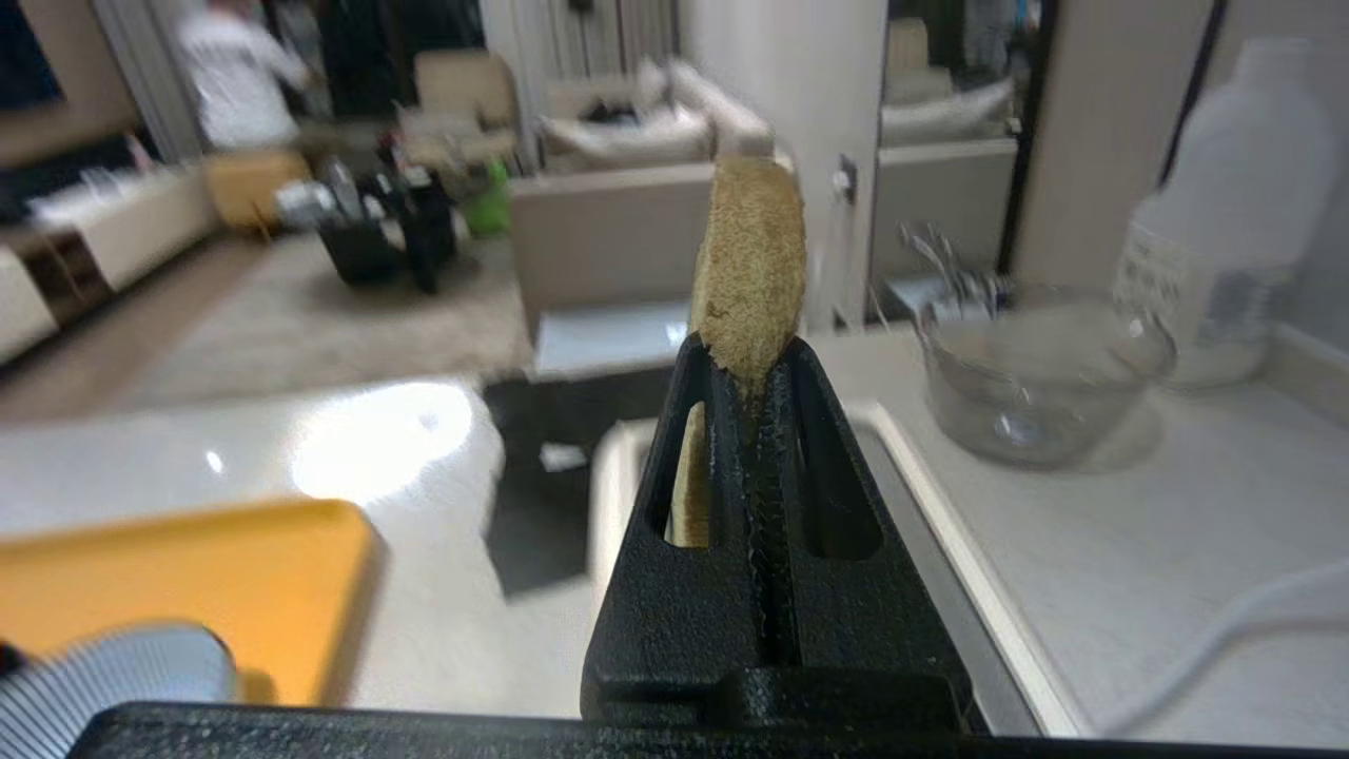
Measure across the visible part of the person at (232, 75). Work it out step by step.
Real span: about 48.5 cm
Edges: (194, 87), (298, 56)
Span in the image = sqrt((298 - 194)^2 + (87 - 56)^2) = 109 px
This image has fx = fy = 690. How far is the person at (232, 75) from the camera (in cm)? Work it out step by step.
Distance from the camera = focal length * real span / span in the image = 690 * 48.5 / 109 = 307.0 cm
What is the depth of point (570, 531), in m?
0.45
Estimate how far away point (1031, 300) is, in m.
0.56
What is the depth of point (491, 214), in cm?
339.3
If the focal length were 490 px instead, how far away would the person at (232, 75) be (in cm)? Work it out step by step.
Distance from the camera = focal length * real span / span in the image = 490 * 48.5 / 109 = 218.0 cm
